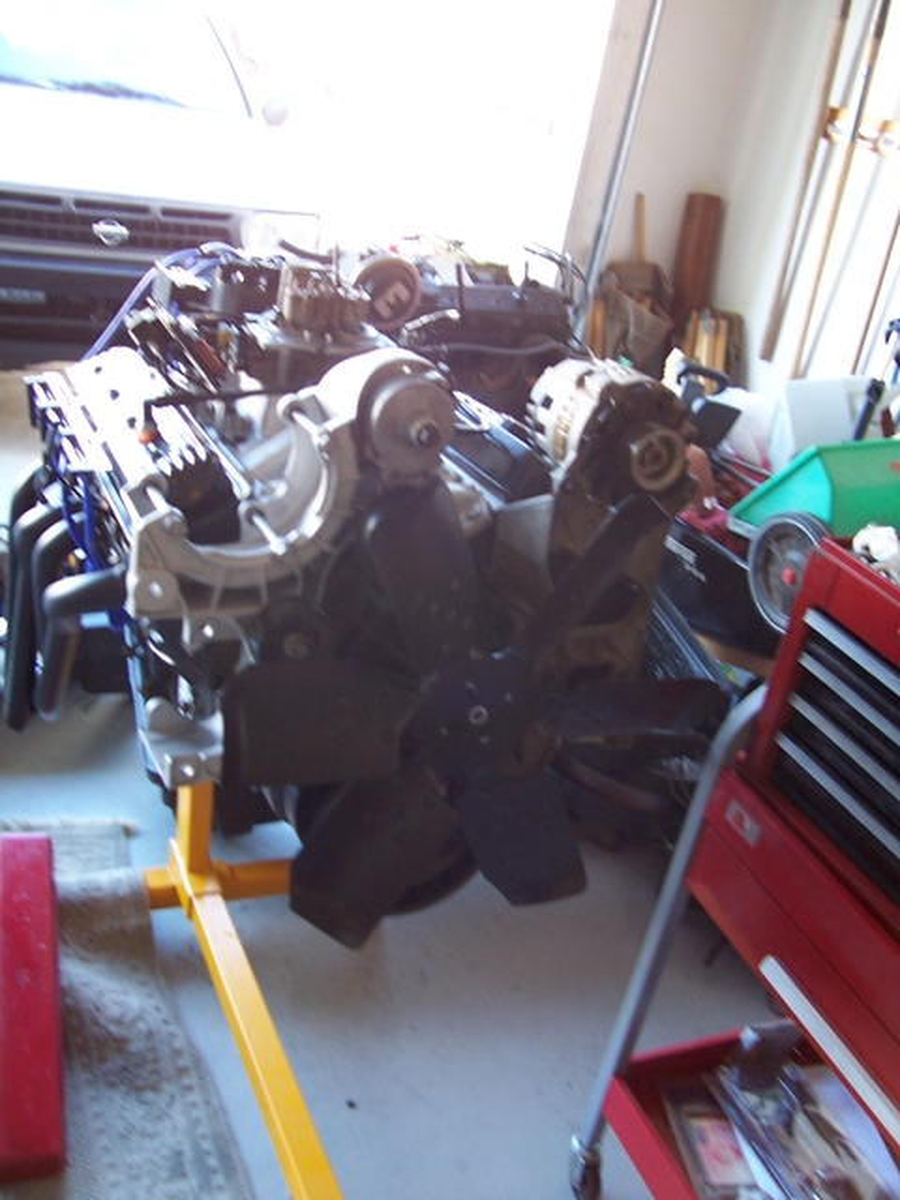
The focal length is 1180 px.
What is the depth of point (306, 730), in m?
0.969
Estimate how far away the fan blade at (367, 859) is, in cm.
107.7
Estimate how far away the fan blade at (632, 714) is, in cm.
113.8
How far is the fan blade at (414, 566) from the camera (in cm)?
97.2
